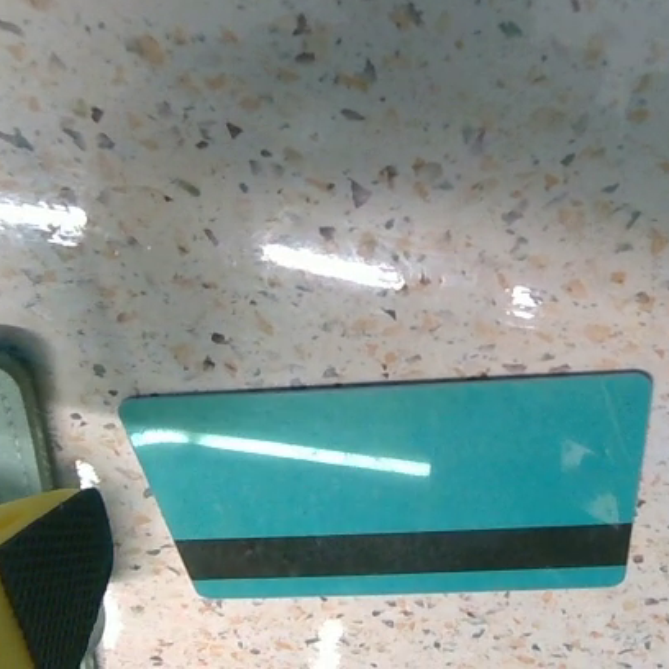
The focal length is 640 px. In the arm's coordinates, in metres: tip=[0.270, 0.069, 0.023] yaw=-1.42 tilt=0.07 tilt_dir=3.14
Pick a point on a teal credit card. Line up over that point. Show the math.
Teal credit card: pixel (458, 484)
Going straight down, the gripper lands at: (420, 442)
Error right in the picture ≈ 0.007 m
Error up in the picture ≈ -0.010 m
Picture right, in the arm's axes = (cos(yaw), sin(yaw)) = (cos(-1.42), sin(-1.42)) = (0.150, -0.989)
Picture up, in the arm's axes = (-sin(yaw), cos(yaw)) = (0.989, 0.150)
Move = error right × picture right + error up × picture up = 0.007 × (0.150, -0.989) + (-0.010) × (0.989, 0.150) = (-0.009, -0.008) m
New position = tip + move = (0.270, 0.069) + (-0.009, -0.008) = (0.261, 0.061) m
Length of the move = √((-0.009)² + (-0.008)²) = 0.012 m
Lined up before moving (within 0.02 m)? 0.012 < 0.02, so yes
